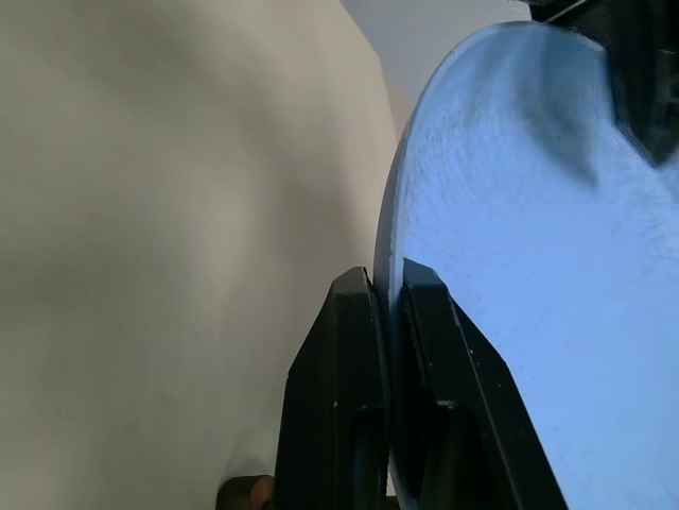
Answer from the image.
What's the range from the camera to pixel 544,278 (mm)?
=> Approximately 137 millimeters.
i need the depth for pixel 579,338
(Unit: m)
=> It's roughly 0.140 meters from the lens.
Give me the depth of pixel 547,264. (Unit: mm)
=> I'd say 139 millimeters.
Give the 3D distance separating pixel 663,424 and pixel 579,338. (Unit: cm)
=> I get 4.2 centimeters.
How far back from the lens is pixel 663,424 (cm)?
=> Roughly 14.1 centimeters.
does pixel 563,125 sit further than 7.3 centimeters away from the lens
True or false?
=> true
